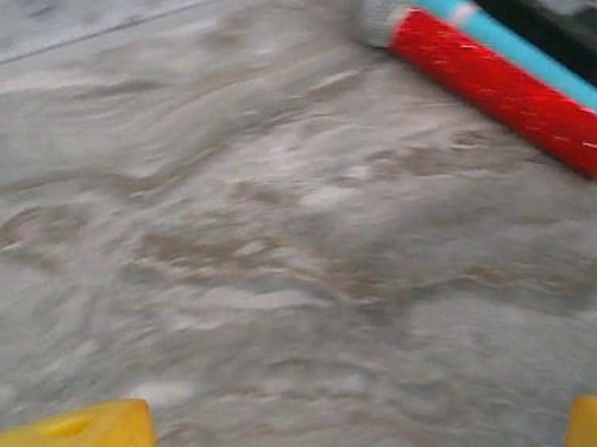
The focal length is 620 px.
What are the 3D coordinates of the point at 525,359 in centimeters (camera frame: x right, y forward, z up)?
(12.6, 33.7, -7.6)

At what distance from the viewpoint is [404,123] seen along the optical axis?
44.3cm

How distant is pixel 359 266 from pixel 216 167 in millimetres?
114

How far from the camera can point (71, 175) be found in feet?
1.271

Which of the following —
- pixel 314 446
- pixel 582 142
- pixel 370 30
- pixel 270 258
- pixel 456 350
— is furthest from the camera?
pixel 370 30

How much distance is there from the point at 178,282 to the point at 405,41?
0.812ft

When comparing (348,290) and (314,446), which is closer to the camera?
(314,446)

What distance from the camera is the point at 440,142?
0.435 m

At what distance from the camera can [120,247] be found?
0.360m

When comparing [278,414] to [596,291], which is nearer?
[278,414]

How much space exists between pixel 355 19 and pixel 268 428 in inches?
13.69

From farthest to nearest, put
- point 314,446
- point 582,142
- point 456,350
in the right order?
point 582,142 > point 456,350 > point 314,446

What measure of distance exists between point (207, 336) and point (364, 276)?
96mm

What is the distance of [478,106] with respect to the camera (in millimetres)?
448

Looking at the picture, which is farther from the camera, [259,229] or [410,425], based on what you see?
[259,229]

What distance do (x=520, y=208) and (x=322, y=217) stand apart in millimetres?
135

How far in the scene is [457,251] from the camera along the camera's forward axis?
0.378 metres

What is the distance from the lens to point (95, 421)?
8.5 centimetres

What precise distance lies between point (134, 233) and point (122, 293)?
4.0 cm

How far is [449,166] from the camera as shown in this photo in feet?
1.383

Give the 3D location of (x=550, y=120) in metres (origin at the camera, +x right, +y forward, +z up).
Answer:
(0.176, 0.417, 0.072)

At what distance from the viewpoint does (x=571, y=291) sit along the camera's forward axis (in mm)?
367

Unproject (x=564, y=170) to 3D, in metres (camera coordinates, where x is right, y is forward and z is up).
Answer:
(0.192, 0.430, 0.038)
